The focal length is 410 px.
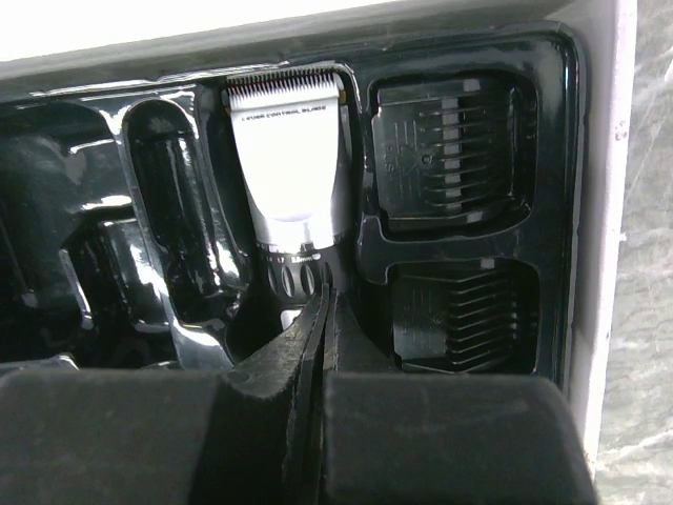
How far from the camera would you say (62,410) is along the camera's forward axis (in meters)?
0.03

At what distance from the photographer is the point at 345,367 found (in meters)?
0.08

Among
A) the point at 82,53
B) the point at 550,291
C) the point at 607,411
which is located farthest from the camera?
the point at 607,411

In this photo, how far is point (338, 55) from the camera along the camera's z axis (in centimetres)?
12.2

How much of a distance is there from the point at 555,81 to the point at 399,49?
47 mm

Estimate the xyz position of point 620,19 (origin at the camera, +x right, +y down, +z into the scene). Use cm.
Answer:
(7.1, -5.9, 10.5)

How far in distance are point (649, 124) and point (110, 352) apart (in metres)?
0.25

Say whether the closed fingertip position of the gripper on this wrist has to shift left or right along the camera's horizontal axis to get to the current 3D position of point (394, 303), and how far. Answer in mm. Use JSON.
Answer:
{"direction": "right", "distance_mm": 24}

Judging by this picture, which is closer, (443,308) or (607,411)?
(443,308)

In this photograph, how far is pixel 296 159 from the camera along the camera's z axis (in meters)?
0.14

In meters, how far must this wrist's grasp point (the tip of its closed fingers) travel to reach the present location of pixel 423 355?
0.04

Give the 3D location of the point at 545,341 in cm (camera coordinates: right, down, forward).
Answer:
(7.2, 3.3, 14.8)

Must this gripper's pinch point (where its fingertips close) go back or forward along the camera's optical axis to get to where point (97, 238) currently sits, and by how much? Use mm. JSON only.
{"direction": "forward", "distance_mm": 34}

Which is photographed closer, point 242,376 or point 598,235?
point 242,376

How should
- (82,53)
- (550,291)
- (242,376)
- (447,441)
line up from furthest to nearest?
(550,291) → (82,53) → (242,376) → (447,441)

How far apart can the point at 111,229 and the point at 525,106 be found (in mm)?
173

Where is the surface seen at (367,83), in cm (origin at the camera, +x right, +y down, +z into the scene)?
(0.7, -5.1, 12.5)

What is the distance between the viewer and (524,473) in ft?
0.10

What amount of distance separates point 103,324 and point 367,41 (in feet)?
0.52

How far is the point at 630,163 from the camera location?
177mm

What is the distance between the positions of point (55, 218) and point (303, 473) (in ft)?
0.60

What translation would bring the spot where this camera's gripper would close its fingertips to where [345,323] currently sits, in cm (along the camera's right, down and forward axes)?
(0.6, 0.1, -3.9)

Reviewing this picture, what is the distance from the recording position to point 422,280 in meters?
0.15

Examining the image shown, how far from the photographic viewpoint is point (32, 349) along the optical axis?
17.6 cm

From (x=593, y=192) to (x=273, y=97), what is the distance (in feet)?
0.35

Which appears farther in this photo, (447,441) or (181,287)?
(181,287)

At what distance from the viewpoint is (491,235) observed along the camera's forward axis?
0.14 meters
